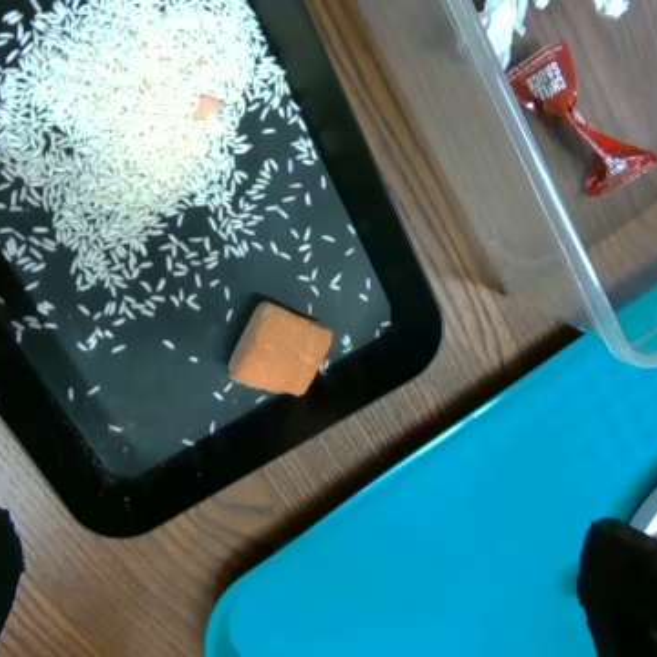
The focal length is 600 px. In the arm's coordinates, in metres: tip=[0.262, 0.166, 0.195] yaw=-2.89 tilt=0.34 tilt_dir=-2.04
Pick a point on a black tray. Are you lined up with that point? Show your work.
Black tray: at (130, 475)
Where the gripper would land: (204, 318)
Gap right in the picture ≈ -0.039 m
Gap up in the picture ≈ -0.078 m
Picture right, in the arm's axes = (cos(yaw), sin(yaw)) = (cos(-2.89), sin(-2.89)) = (-0.969, -0.249)
Picture up, in the arm's axes = (-sin(yaw), cos(yaw)) = (0.249, -0.969)
Move = gap right × picture right + gap up × picture up = -0.039 × (-0.969, -0.249) + (-0.078) × (0.249, -0.969) = (0.018, 0.085) m
Goal = tip + move = (0.262, 0.166) + (0.018, 0.085) = (0.280, 0.251) m
Distance to move = √(0.018² + 0.085²) = 0.087 m
Lined up (within 0.02 m)? 0.087 ≥ 0.02, so no
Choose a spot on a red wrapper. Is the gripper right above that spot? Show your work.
Red wrapper: at (544, 84)
Where the gripper would land: (204, 318)
Gap right in the picture ≈ 0.160 m
Gap up in the picture ≈ 0.112 m
Picture right, in the arm's axes = (cos(yaw), sin(yaw)) = (cos(-2.89), sin(-2.89)) = (-0.969, -0.249)
Picture up, in the arm's axes = (-sin(yaw), cos(yaw)) = (0.249, -0.969)
Move = gap right × picture right + gap up × picture up = 0.160 × (-0.969, -0.249) + 0.112 × (0.249, -0.969) = (-0.127, -0.148) m
Goal = tip + move = (0.262, 0.166) + (-0.127, -0.148) = (0.135, 0.018) m
Distance to move = √((-0.127)² + (-0.148)²) = 0.195 m
Lined up (within 0.02 m)? 0.195 ≥ 0.02, so no
